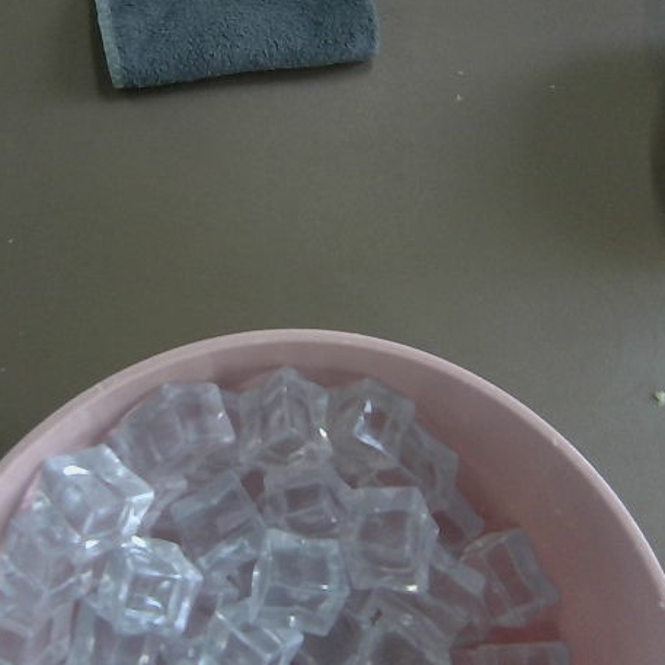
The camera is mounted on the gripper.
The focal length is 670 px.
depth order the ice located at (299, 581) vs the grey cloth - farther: The grey cloth
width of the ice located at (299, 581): 3 centimeters
